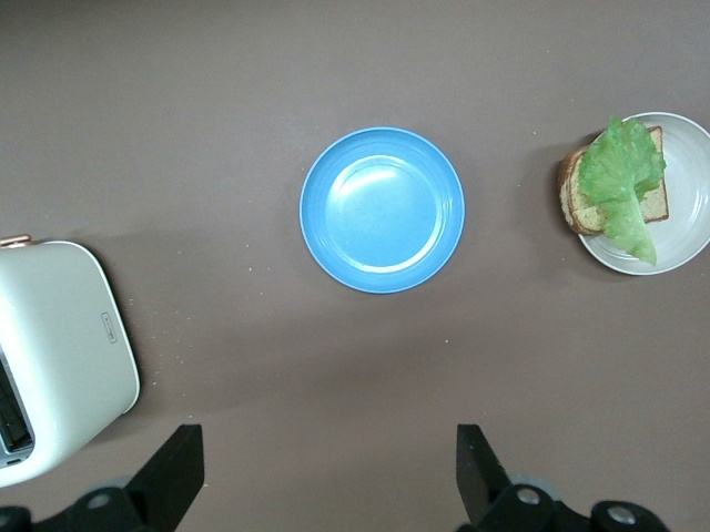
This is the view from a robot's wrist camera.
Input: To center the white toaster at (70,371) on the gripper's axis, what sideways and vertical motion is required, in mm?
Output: The gripper should go 277 mm to the left and 61 mm down.
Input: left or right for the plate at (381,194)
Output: Right, judging by the image.
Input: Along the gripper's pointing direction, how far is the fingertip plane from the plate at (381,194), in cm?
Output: Approximately 37.5 cm.
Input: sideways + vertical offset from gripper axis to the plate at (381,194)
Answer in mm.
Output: Aligning the claw with the plate at (381,194) in the tool frame takes 37 mm to the right and 123 mm up.
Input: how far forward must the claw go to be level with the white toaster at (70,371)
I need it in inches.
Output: Estimated 10.1 in.
